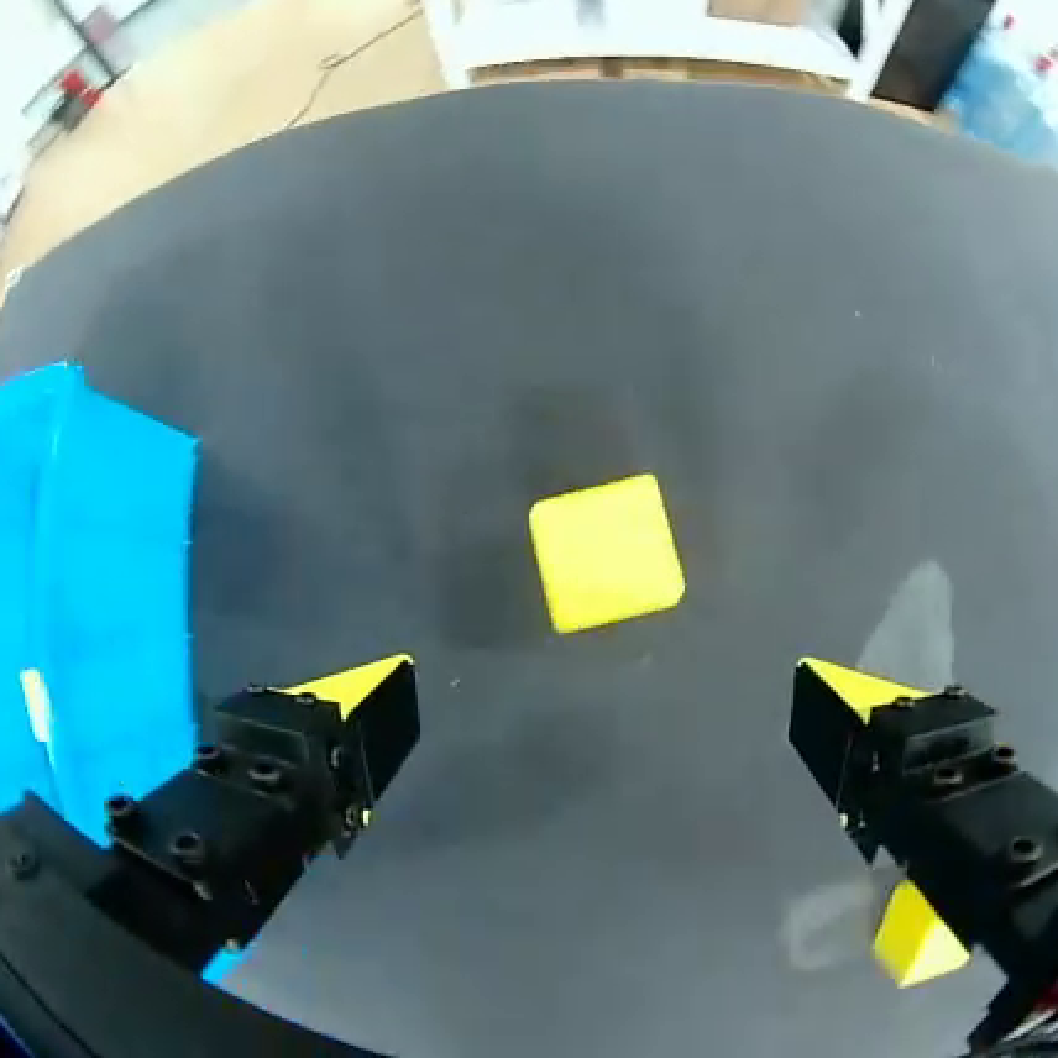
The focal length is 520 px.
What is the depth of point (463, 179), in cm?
17.6
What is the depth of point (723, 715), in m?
0.139
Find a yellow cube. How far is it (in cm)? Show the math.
Position in the image: (604, 540)
Opposite edges: (589, 490), (623, 619)
Size in the image = √((623 − 589)² + (619 − 490)²) = 133 px
Actual size ≈ 3.1 cm
Depth = focal length × actual size / size in the image = 520 × 3.1 / 133 = 12.1 cm
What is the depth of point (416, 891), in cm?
12.3
